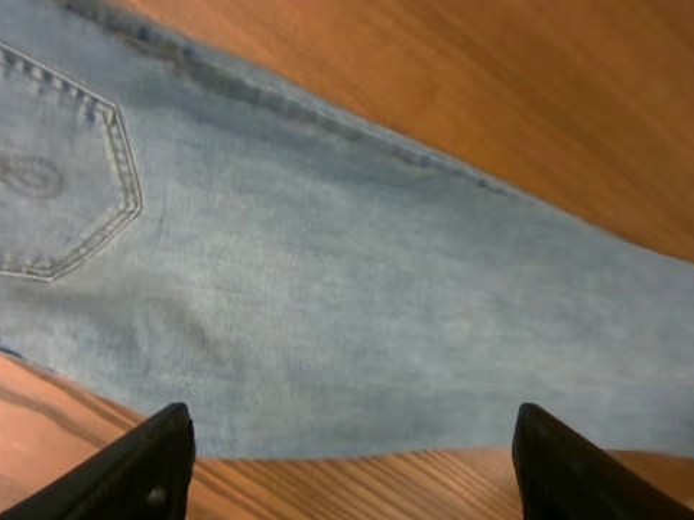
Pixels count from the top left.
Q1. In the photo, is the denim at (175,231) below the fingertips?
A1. No.

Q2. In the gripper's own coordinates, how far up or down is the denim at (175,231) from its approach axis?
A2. Down: 0.042 m.

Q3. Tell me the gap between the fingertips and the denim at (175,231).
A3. About 0.239 m.

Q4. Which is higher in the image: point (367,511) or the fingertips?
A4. The fingertips.

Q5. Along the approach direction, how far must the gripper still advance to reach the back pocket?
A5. About 0.192 m.

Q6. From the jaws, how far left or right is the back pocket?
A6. Left: 0.200 m.

